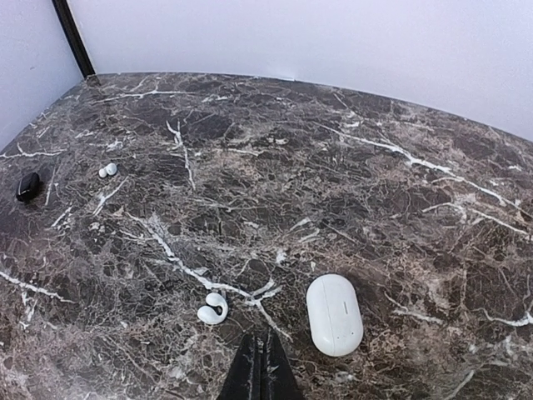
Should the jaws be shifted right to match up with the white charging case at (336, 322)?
Yes
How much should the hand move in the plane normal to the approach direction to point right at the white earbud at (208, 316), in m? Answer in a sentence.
To line the gripper up with the white earbud at (208, 316) in its own frame, it should move 0.041 meters to the left and 0.089 meters down.
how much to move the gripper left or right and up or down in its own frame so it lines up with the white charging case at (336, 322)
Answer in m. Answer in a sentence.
The in-plane displacement from the gripper axis to the white charging case at (336, 322) amounts to 0.056 meters to the right and 0.075 meters down.
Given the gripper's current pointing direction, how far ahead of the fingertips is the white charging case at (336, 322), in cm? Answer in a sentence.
Depth-wise, along the approach, the white charging case at (336, 322) lies in front of the fingers by 7.2 centimeters.
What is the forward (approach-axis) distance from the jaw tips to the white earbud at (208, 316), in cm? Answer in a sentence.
The fingertips would draw level with the white earbud at (208, 316) after a forward move of 9.2 centimeters.
